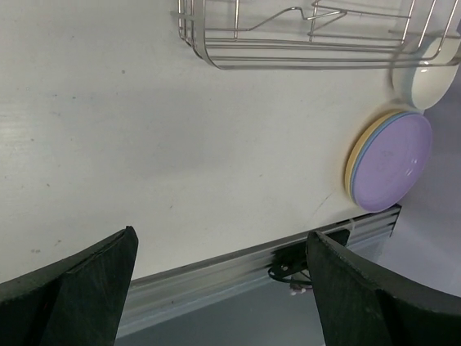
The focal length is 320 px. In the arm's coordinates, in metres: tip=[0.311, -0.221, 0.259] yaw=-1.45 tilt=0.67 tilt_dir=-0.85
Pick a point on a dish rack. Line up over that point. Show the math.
Dish rack: at (235, 34)
Where the gripper would land: (99, 113)
Error right in the picture ≈ 0.164 m
Error up in the picture ≈ 0.070 m
Picture right, in the arm's axes = (cos(yaw), sin(yaw)) = (cos(-1.45), sin(-1.45)) = (0.121, -0.993)
Picture up, in the arm's axes = (-sin(yaw), cos(yaw)) = (0.993, 0.121)
Move = error right × picture right + error up × picture up = 0.164 × (0.121, -0.993) + 0.070 × (0.993, 0.121) = (0.089, -0.154) m
New position = tip + move = (0.311, -0.221) + (0.089, -0.154) = (0.400, -0.375) m
Length of the move = √(0.089² + (-0.154)²) = 0.178 m
Already lined up (within 0.02 m)? 0.178 ≥ 0.02, so no
